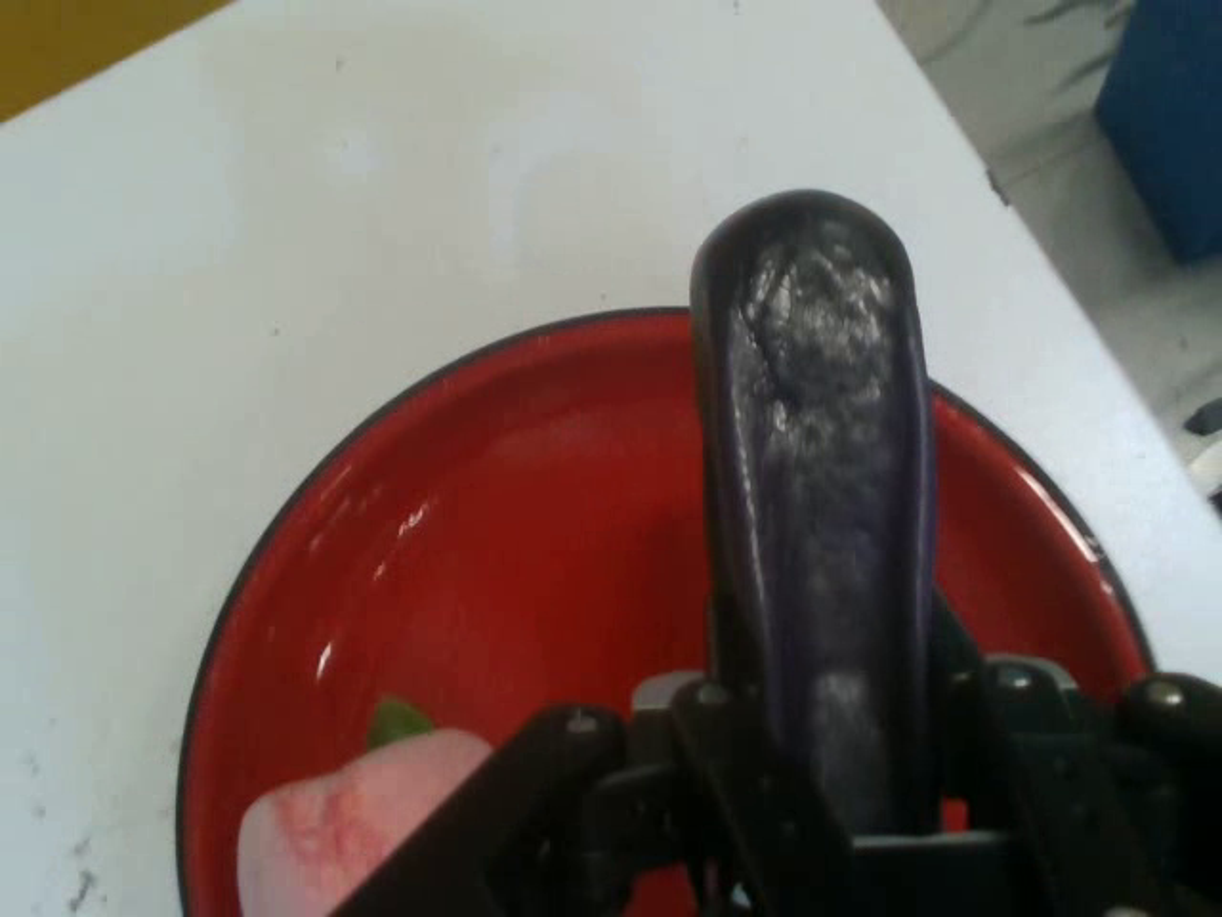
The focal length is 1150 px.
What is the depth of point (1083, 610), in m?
0.285
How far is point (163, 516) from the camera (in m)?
0.357
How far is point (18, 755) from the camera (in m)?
0.343
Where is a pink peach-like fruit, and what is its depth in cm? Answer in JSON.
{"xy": [354, 831], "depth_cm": 26.0}
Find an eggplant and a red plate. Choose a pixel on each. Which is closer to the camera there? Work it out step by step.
Eggplant: pixel (821, 480), depth ≈ 16.4 cm
Red plate: pixel (499, 554), depth ≈ 33.3 cm
Compare the depths: 16.4 < 33.3
Closer to the camera: eggplant
